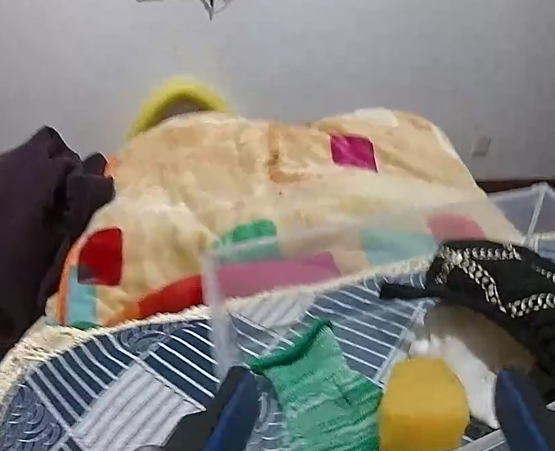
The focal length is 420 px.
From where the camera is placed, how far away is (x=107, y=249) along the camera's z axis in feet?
1.864

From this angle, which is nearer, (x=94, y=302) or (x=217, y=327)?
(x=217, y=327)

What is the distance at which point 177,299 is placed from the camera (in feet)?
1.382

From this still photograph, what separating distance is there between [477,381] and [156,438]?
19.1cm

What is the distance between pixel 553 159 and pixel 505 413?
225.9 cm

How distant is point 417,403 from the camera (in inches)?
6.39

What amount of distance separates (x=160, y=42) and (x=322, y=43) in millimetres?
566

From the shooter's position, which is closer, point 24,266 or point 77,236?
point 24,266

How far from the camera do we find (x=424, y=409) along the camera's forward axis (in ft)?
0.520

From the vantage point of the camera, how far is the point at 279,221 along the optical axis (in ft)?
1.933

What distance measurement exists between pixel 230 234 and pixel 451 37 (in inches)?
53.21

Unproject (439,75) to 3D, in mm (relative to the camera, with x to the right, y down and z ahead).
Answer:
(619, -623, 1524)

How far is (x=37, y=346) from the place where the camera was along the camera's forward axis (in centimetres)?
30.6

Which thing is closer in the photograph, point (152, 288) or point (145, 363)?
point (145, 363)

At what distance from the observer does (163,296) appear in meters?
0.428

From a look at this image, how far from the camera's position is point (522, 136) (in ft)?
5.677

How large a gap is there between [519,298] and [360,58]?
1.440 metres

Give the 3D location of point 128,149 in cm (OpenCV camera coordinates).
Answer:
(-29.7, -15.0, 77.8)

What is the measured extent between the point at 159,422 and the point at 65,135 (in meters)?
1.430

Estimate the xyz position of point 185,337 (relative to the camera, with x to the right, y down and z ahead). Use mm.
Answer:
(-69, 78, 290)

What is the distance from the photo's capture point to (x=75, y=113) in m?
1.354

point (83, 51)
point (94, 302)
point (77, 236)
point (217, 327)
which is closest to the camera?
point (217, 327)

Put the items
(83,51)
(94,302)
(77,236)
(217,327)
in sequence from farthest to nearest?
(83,51) → (77,236) → (94,302) → (217,327)
